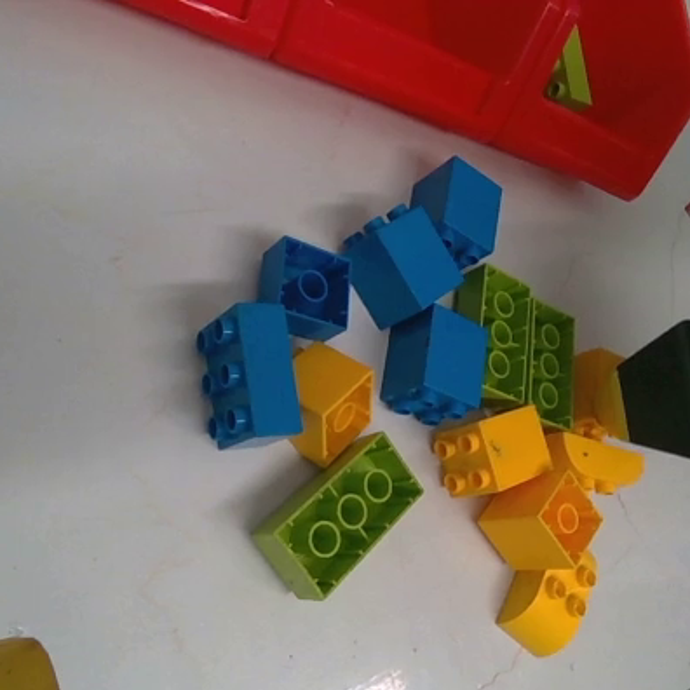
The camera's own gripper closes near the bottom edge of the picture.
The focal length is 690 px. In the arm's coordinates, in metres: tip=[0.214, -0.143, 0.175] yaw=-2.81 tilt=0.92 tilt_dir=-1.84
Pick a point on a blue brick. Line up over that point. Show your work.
Blue brick: pixel (250, 387)
Spot straight below the gripper: (98, 638)
Offset right in the image ≈ 0.034 m
Offset up in the image ≈ 0.081 m
Image right, in the arm's axes = (cos(yaw), sin(yaw)) = (cos(-2.81), sin(-2.81)) = (-0.946, -0.326)
Image up, in the arm's axes = (-sin(yaw), cos(yaw)) = (0.326, -0.946)
Move = offset right * image right + offset up * image up = 0.034 * (-0.946, -0.326) + 0.081 * (0.326, -0.946) = (-0.006, -0.088) m
Target = tip + move = (0.214, -0.143) + (-0.006, -0.088) = (0.208, -0.231) m
Distance to move = sqrt((-0.006)^2 + (-0.088)^2) = 0.088 m
Lined up already (within 0.02 m)? 0.088 >= 0.02, so no
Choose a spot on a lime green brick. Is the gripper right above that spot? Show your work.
Lime green brick: pixel (551, 326)
Spot straight below the gripper: (98, 638)
Offset right in the image ≈ 0.204 m
Offset up in the image ≈ 0.148 m
Image right, in the arm's axes = (cos(yaw), sin(yaw)) = (cos(-2.81), sin(-2.81)) = (-0.946, -0.326)
Image up, in the arm's axes = (-sin(yaw), cos(yaw)) = (0.326, -0.946)
Move = offset right * image right + offset up * image up = 0.204 * (-0.946, -0.326) + 0.148 * (0.326, -0.946) = (-0.145, -0.207) m
Target = tip + move = (0.214, -0.143) + (-0.145, -0.207) = (0.069, -0.350) m
Distance to move = sqrt((-0.145)^2 + (-0.207)^2) = 0.253 m
Lined up (within 0.02 m)? 0.253 >= 0.02, so no
